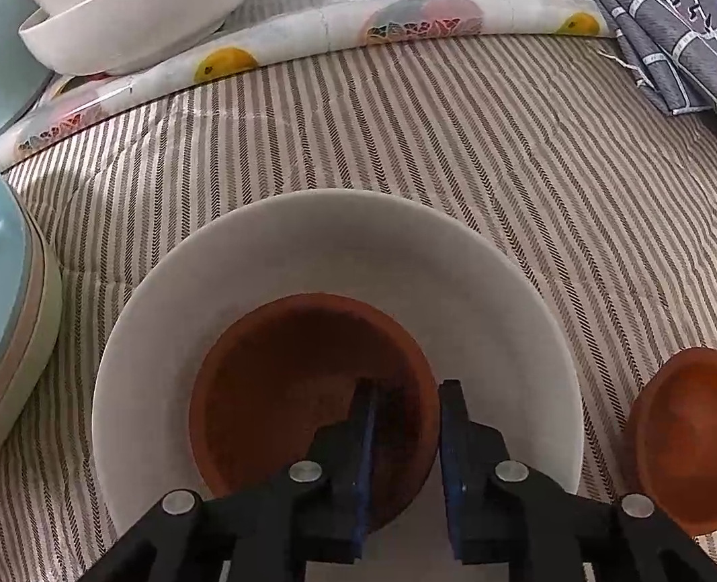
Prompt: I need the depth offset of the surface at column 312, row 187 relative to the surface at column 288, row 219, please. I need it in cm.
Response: 7.2 cm

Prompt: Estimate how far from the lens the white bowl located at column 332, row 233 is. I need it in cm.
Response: 11.7 cm

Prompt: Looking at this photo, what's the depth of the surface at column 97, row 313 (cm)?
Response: 16.7 cm

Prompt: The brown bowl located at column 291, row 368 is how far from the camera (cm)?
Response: 12.6 cm

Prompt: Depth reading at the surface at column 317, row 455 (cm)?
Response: 8.6 cm

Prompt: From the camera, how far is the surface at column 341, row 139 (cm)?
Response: 19.7 cm

